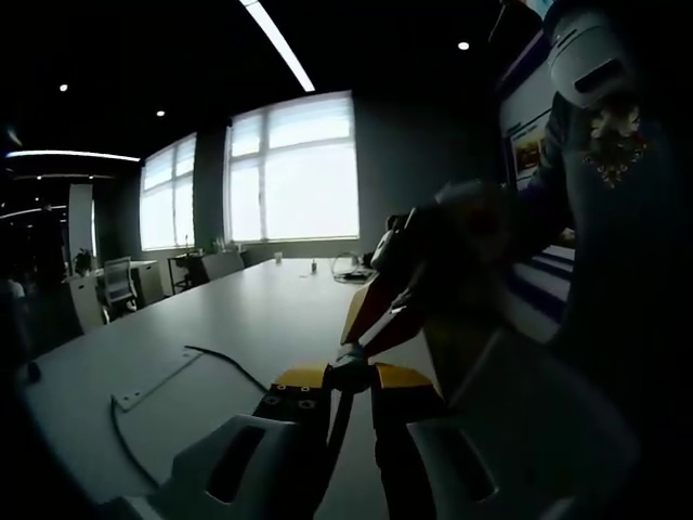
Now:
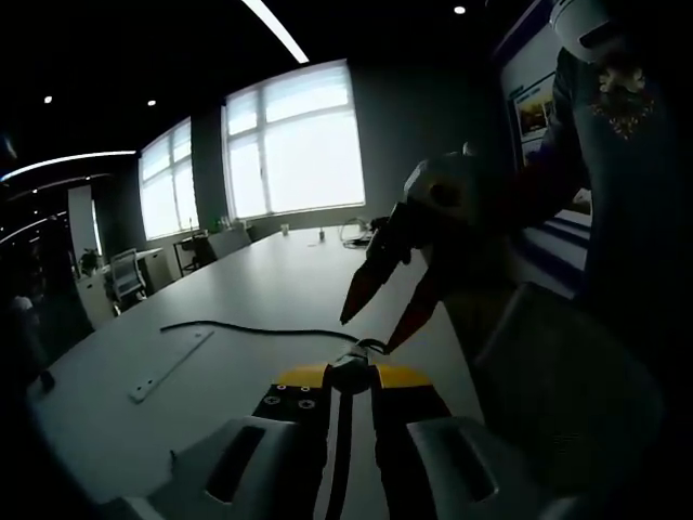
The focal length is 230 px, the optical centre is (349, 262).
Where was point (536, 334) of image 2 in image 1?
[511, 374]
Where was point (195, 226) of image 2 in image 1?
[190, 244]
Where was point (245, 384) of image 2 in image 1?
[230, 405]
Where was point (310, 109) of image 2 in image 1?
[312, 139]
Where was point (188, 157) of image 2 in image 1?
[190, 173]
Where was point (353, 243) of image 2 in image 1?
[344, 277]
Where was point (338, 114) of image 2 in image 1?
[338, 145]
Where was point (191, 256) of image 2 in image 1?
[183, 273]
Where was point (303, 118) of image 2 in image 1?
[305, 147]
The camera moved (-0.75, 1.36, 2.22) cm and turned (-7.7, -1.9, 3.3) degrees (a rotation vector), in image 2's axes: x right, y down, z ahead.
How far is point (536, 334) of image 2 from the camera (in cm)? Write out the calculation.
Same point in image 1: (511, 374)
Lens distortion: too large to triangulate
Depth ≈ 20.4 cm
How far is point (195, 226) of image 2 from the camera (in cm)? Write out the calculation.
Same point in image 1: (190, 244)
Lens distortion: too large to triangulate
Depth ≈ 317.5 cm
